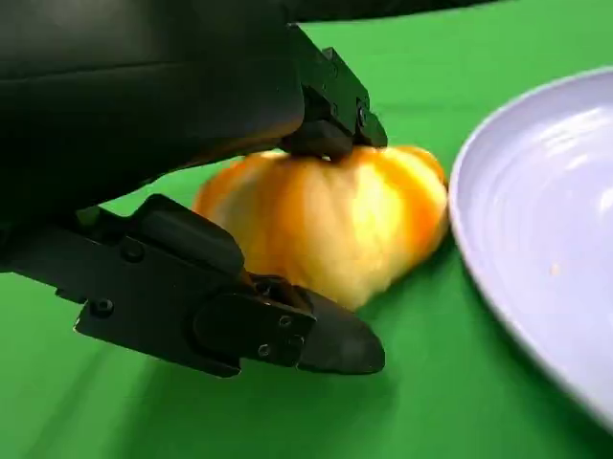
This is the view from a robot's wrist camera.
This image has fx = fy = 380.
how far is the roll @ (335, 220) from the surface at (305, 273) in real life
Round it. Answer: Somewhere around 2 cm.
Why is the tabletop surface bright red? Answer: The surface is green, not red.
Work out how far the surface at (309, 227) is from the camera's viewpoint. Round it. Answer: Somewhere near 12 cm.
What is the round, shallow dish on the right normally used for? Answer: It is normally used for holding or serving food.
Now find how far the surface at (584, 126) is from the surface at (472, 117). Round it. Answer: About 6 cm apart.
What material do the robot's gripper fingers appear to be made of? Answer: Black plastic or metal
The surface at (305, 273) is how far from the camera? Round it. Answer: 12 cm from the camera.
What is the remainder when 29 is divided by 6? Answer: The remainder is 5, because 6 multiplied by 4 is 24.
